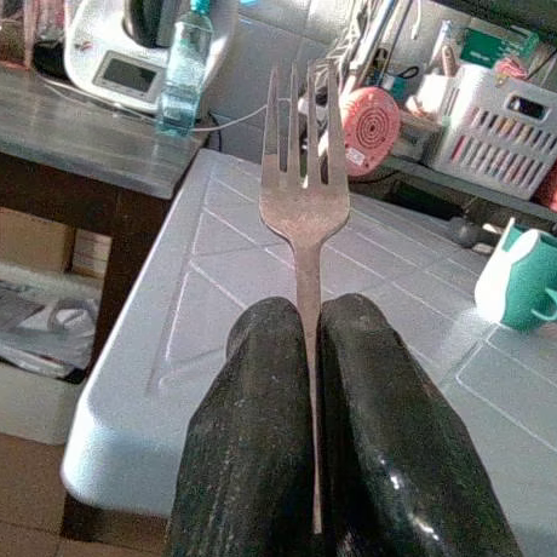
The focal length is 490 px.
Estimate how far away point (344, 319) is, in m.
0.085
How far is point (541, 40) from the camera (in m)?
1.144
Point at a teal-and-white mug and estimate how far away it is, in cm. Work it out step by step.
Position in the image: (529, 279)
Edge pixels: (511, 328), (556, 238)
Size in the image = sqrt((556 - 511)^2 + (328 - 238)^2) = 101 px
Physical size ≈ 10.0 cm
Depth = focal length * physical size / size in the image = 490 * 10.0 / 101 = 48.5 cm
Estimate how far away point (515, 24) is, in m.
1.063
